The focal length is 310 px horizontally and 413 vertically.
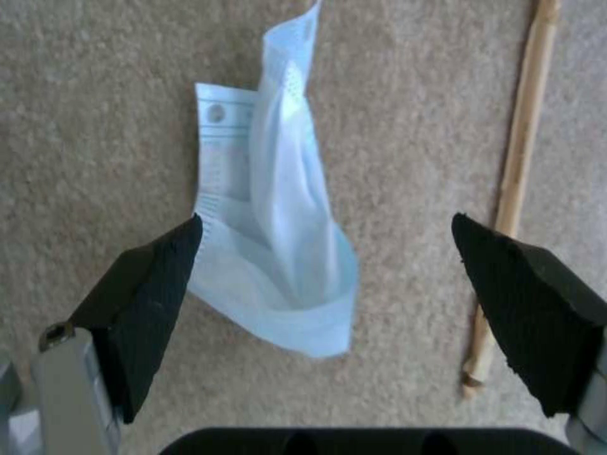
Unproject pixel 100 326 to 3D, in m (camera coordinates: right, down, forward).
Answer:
(-0.046, 0.018, 0.068)

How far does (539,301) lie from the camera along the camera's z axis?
0.271 ft

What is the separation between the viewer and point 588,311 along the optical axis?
73mm

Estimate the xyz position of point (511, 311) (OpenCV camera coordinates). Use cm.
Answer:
(6.3, 2.1, 9.2)

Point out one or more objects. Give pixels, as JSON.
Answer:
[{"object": "crumpled pale-blue paper mask", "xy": [277, 240]}, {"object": "thin wooden stick", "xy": [518, 189]}]

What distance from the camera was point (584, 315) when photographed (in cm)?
7.2

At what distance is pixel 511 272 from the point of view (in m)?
0.092

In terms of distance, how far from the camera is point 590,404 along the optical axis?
71 mm

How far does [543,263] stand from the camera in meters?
0.087

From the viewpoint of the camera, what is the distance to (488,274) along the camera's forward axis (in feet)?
0.335

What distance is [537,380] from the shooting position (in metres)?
0.084
